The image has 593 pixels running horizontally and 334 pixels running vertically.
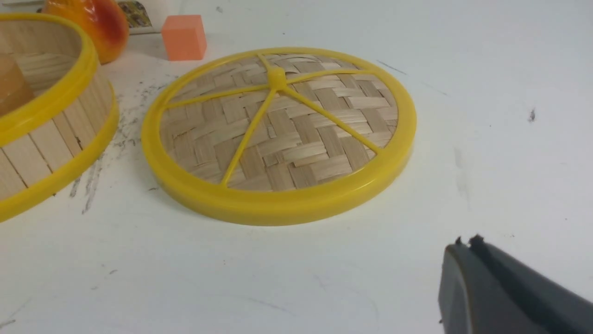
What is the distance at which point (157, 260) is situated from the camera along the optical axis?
10.62 inches

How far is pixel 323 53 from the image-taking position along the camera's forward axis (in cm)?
42.2

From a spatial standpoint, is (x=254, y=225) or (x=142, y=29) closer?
(x=254, y=225)

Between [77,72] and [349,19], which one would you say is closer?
[77,72]

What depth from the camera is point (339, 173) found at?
0.291 metres

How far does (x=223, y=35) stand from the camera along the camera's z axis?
1.659ft

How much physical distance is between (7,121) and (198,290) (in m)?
0.168

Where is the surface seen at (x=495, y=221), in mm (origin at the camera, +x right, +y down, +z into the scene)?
(130, 34, 276)

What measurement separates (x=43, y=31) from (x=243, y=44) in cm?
19.9

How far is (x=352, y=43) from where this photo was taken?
469mm

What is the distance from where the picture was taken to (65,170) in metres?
0.323

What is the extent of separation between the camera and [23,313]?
9.76 inches

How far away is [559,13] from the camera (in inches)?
19.43

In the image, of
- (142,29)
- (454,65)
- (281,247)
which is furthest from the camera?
(142,29)

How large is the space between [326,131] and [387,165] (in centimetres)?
5.4

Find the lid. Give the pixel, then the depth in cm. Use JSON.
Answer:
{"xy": [296, 138], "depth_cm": 31.2}

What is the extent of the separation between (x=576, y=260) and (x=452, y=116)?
15.3 cm

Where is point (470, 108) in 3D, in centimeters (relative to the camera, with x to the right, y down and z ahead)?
(15.2, -5.4, 36.8)

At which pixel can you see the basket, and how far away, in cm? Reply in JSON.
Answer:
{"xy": [46, 138], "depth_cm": 30.1}
